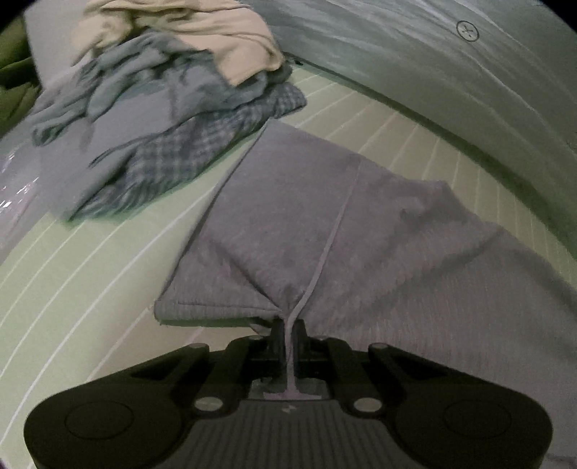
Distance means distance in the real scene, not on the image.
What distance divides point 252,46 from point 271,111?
3.26 inches

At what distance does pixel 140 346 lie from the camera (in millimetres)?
152

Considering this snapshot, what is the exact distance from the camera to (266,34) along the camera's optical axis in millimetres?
244

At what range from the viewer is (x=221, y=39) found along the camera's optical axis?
207mm

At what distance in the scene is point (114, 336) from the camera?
15.2 cm

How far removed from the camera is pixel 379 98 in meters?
0.354

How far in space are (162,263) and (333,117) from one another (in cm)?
26.9

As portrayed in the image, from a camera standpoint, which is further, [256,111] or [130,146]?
[256,111]

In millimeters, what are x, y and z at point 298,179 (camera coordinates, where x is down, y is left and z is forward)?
(-70, -11, 232)

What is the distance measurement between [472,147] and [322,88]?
0.830ft

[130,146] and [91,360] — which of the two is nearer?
[91,360]

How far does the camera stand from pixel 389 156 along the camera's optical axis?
0.278 m

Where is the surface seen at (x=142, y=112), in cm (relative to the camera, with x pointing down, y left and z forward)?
(-14.0, 13.7, 20.2)

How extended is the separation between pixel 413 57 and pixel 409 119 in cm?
10.7

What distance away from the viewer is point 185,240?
192mm

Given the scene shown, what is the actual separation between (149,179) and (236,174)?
78 millimetres

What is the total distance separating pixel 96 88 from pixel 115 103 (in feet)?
0.147

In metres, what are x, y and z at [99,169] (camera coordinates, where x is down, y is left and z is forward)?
(-0.081, 0.169, 0.190)

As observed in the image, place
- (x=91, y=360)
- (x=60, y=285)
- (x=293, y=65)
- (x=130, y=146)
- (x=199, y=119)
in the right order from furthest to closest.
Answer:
(x=293, y=65) > (x=199, y=119) > (x=130, y=146) > (x=60, y=285) > (x=91, y=360)

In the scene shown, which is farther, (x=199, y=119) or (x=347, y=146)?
(x=347, y=146)

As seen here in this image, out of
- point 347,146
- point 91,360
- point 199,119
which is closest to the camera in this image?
point 91,360

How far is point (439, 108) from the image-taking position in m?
0.287

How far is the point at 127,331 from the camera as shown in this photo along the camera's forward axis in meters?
0.156
